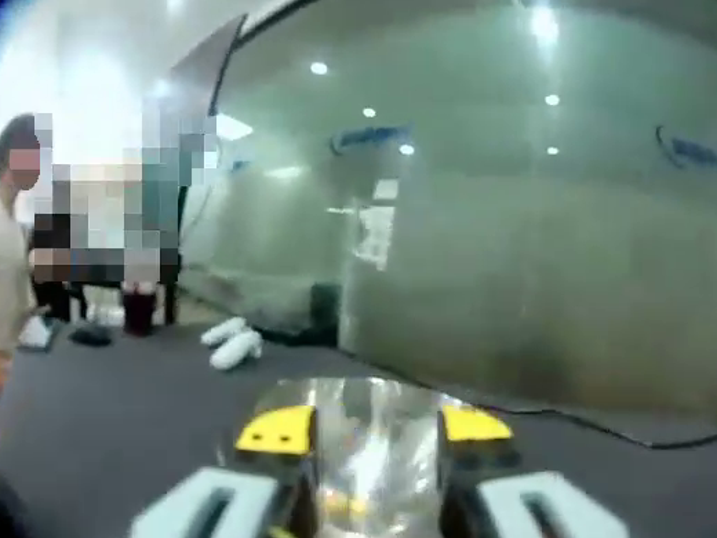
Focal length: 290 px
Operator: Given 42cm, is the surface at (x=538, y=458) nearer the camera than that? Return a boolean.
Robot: true
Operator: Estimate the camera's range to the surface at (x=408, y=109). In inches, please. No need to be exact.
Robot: ~25in
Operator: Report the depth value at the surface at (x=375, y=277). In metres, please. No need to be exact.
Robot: ~0.67m
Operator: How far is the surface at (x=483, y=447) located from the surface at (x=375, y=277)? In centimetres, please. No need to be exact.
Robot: ~60cm
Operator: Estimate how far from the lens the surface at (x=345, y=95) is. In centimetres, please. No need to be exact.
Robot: ~76cm
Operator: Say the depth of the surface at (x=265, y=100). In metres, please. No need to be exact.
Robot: ~1.03m
